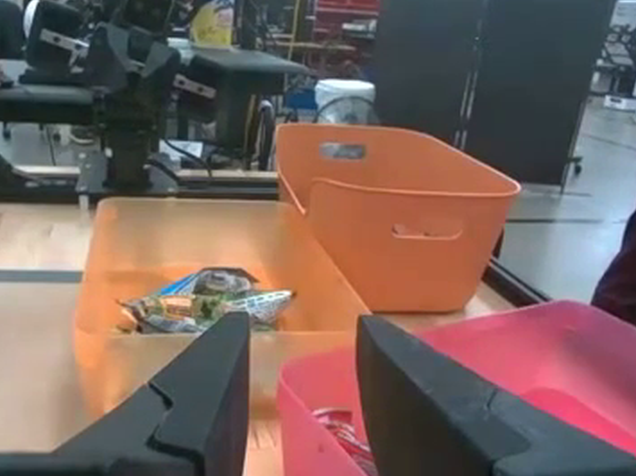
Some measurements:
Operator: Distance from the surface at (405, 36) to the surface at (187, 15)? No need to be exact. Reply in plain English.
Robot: Roughly 347 cm.
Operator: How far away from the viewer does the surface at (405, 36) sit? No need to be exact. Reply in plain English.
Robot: It's about 379 cm away.
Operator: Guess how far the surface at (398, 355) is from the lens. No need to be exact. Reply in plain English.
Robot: The depth is 9 cm.
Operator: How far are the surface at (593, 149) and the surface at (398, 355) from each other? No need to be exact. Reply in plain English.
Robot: That's roughly 606 cm.
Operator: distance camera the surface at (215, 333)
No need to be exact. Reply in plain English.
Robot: I'd say 9 cm.
